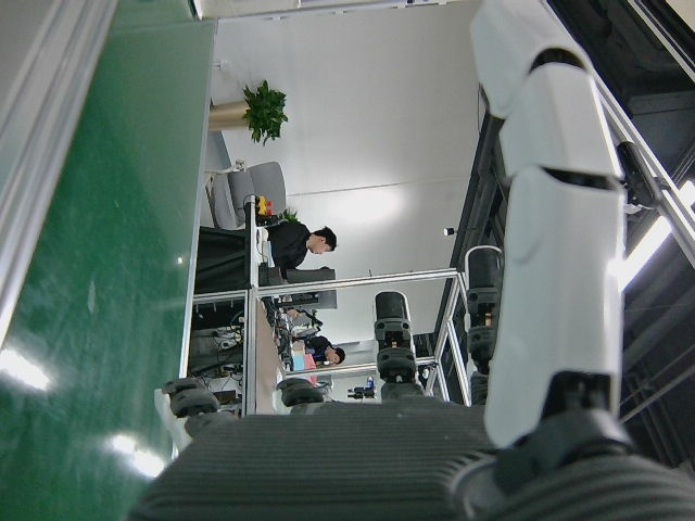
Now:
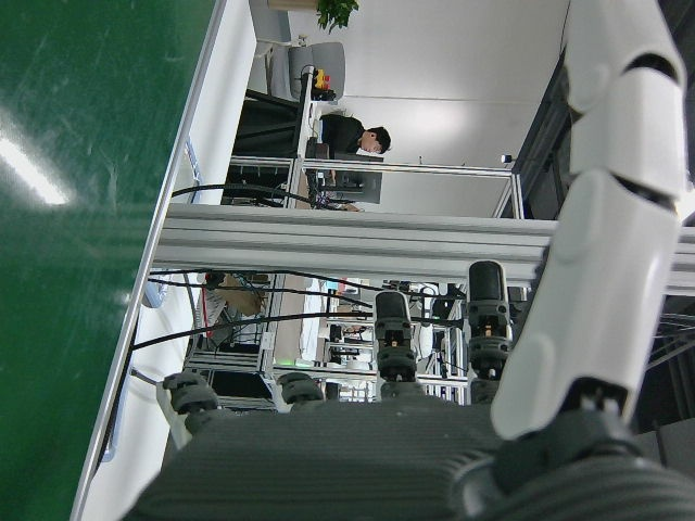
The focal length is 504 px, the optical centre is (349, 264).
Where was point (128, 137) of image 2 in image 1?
out of view
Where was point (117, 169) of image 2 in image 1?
out of view
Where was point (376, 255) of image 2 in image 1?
out of view
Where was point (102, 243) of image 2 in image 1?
out of view
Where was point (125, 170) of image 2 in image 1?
out of view
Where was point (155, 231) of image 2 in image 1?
out of view
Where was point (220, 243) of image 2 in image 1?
out of view
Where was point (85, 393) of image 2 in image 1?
out of view
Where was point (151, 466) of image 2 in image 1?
out of view
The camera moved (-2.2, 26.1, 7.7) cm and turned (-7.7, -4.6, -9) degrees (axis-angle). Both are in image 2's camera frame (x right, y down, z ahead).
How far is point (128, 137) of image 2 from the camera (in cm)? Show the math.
In image 1: out of view, so can't triangulate
Depth by eye ≈ 28.1 cm
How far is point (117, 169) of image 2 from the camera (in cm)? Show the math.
In image 1: out of view, so can't triangulate
Depth by eye ≈ 27.1 cm
